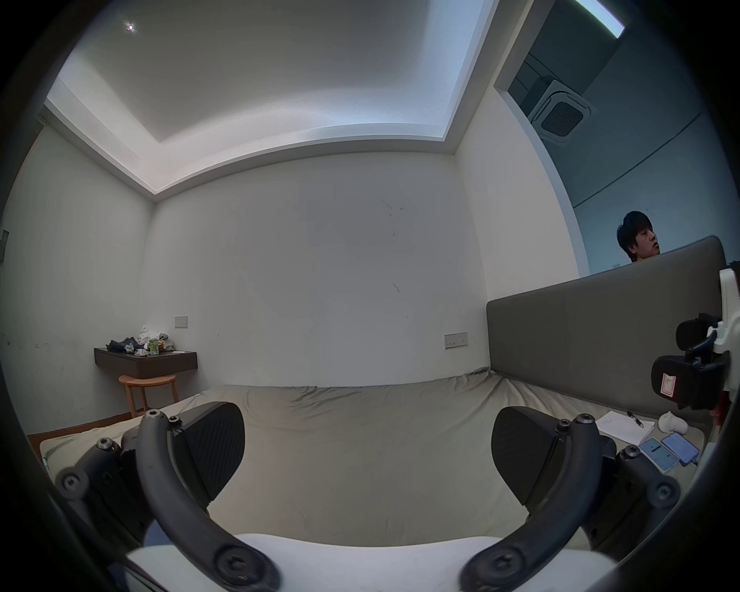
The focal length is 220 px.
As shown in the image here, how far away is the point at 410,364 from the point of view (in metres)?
1.43

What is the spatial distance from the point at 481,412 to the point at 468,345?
2.381 ft

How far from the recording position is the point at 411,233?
5.082 feet

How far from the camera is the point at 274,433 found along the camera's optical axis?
0.70 metres

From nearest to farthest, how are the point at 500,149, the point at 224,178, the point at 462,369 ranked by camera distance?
1. the point at 500,149
2. the point at 462,369
3. the point at 224,178

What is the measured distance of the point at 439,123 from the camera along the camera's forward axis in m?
1.61

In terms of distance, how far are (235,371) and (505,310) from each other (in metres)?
1.91

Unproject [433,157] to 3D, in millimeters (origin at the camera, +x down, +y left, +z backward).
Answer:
(-1249, -563, -1661)

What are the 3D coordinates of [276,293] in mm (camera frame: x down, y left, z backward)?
(-30, 667, -1471)

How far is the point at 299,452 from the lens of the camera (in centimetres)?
58.5

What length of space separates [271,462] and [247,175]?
2123mm

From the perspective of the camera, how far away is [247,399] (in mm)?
1085

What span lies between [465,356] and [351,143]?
189.3 cm

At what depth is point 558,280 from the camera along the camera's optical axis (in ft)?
2.60

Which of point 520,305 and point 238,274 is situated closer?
point 520,305

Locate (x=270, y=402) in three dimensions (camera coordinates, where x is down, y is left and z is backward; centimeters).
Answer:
(59.1, 55.6, -105.6)

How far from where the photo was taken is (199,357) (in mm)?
1386

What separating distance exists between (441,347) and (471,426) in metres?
0.79

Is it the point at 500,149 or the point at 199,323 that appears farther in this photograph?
the point at 199,323

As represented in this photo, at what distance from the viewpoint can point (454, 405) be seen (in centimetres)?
90.3

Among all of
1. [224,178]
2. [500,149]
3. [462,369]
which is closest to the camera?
[500,149]

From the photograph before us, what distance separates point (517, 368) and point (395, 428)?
32.31 inches

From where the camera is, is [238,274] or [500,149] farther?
[238,274]
